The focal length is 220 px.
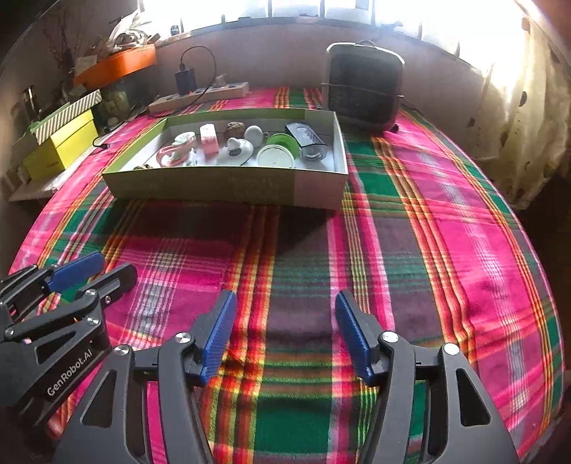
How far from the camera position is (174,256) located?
0.147 m

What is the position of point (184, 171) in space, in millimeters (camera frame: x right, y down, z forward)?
(-79, -54, 157)

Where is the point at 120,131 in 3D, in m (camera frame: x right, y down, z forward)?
(-0.393, -0.260, 0.371)

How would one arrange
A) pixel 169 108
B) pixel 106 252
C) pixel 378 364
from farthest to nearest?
1. pixel 169 108
2. pixel 106 252
3. pixel 378 364

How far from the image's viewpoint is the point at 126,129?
0.369 m

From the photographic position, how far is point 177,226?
0.166 meters

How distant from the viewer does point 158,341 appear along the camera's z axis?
0.352 ft

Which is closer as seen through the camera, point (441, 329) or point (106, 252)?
point (441, 329)

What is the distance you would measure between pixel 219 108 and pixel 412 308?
1.453 ft

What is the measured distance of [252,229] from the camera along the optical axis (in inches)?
6.38

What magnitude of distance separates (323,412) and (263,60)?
2.256 feet

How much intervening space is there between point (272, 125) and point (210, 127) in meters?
0.079

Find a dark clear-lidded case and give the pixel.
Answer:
(309, 143)

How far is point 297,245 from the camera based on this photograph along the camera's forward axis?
153mm

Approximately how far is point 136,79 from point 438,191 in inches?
30.46

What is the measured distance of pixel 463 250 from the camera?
146mm

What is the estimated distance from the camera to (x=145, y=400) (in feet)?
0.174
